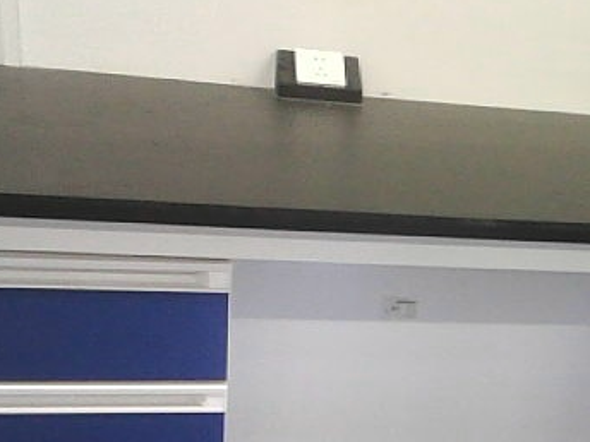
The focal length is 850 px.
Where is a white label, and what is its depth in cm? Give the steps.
Location: (319, 67)
Edge pixels: (296, 66), (344, 69)
Size in pixels = √((344 - 296)² + (69 - 66)²) = 48 px
Physical size ≈ 8.4 cm
Distance = focal length × physical size / size in pixels = 850 × 8.4 / 48 = 148.8 cm
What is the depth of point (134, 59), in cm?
147.5
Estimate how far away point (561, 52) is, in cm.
162.2
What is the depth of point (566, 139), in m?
1.40
